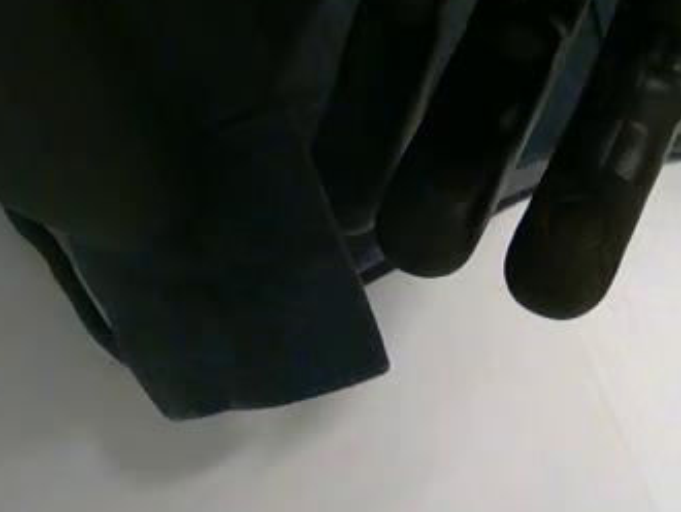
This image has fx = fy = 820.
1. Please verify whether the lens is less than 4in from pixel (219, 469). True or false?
False.
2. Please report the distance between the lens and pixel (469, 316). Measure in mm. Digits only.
227
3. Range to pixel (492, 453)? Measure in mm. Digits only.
215
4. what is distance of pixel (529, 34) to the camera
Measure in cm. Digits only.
12.3
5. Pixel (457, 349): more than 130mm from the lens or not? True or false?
True.
